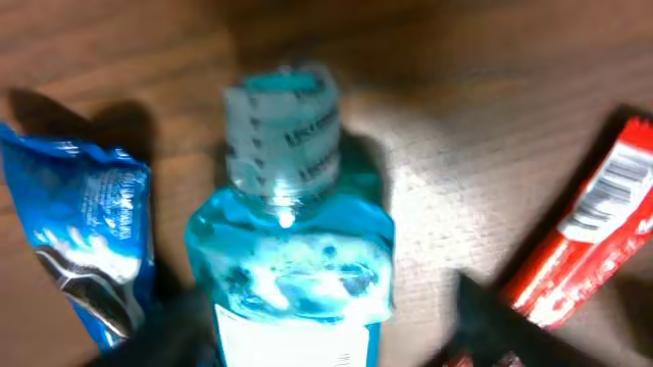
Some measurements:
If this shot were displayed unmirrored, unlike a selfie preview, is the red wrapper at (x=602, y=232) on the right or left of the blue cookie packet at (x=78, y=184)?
right
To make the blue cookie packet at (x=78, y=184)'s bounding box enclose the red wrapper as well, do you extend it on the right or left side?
right
